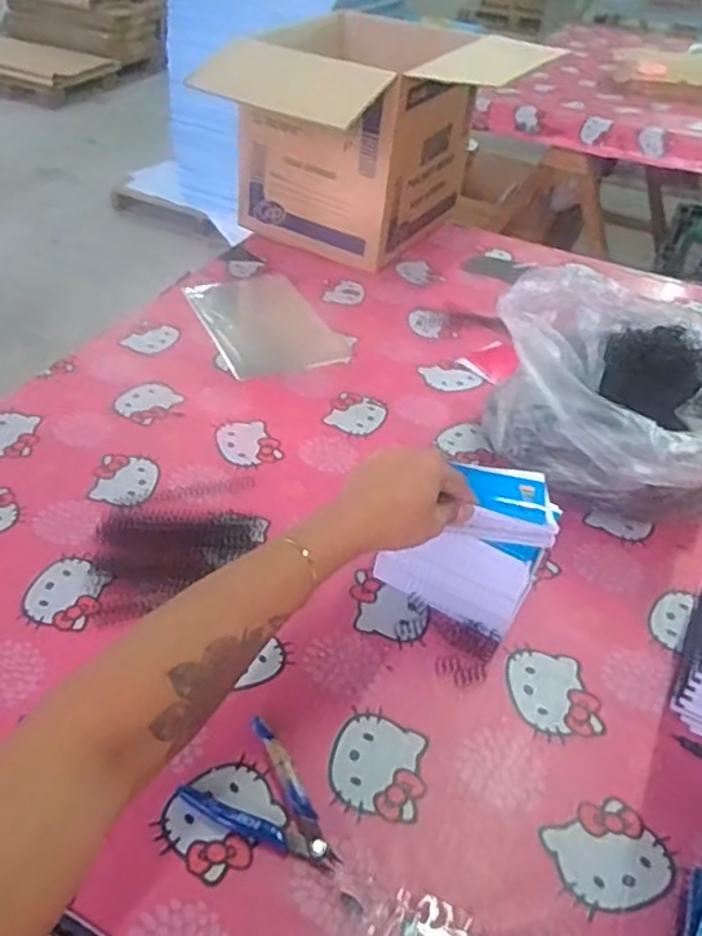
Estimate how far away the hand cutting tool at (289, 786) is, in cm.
52.7
